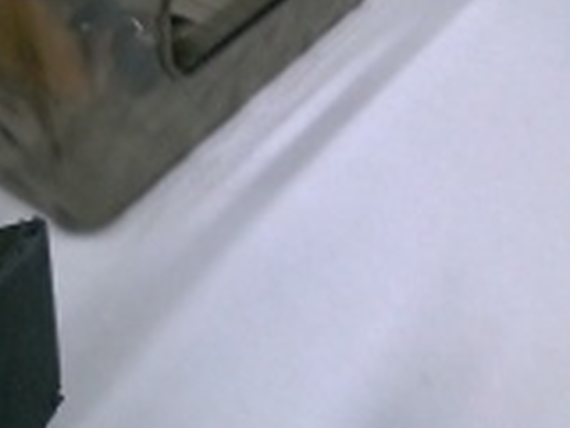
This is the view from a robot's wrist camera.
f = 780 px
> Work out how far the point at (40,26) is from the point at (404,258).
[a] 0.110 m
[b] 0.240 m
a
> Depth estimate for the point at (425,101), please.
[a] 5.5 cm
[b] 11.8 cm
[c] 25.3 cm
c
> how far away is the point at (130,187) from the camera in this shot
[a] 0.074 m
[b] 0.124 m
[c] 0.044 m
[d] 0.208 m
d
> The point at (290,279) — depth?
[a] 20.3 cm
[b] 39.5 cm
a
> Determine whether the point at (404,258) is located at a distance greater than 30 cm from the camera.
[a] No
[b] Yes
a
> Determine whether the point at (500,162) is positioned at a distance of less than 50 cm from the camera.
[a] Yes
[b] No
a
